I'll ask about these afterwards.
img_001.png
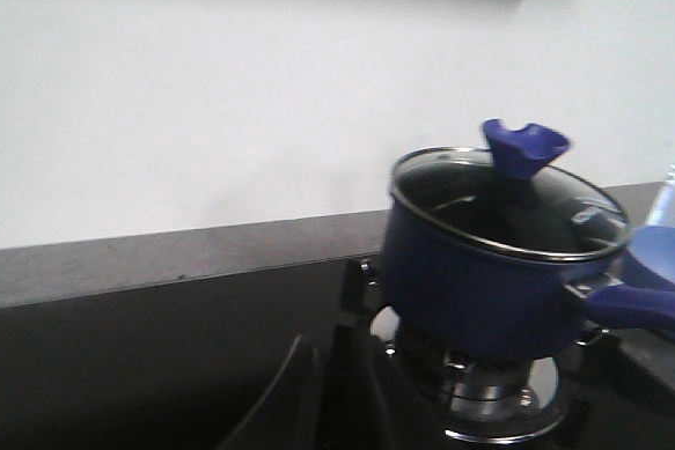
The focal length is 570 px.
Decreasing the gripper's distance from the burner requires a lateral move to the right.
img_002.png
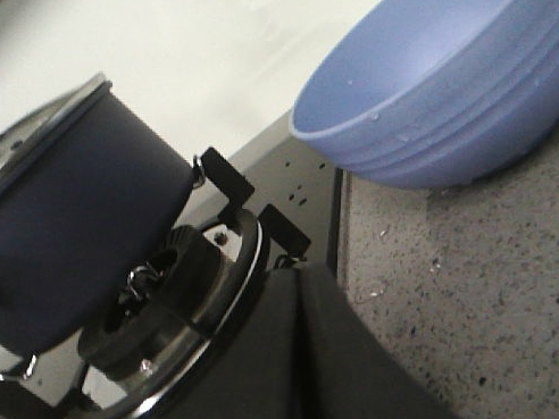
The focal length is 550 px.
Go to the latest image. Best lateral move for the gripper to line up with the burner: left.
